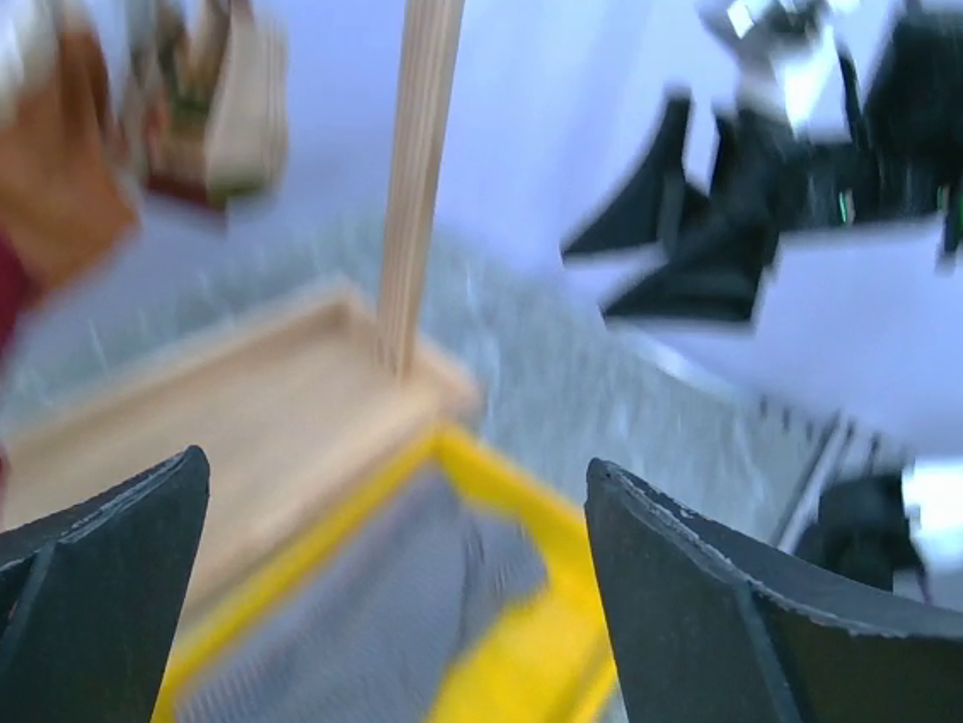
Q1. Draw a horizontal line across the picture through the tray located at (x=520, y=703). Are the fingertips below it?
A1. no

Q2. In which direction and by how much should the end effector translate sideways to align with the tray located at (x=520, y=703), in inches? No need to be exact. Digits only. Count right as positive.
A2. +3

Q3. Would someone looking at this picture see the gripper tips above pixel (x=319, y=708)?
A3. yes

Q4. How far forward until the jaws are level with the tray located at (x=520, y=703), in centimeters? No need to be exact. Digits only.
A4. 6

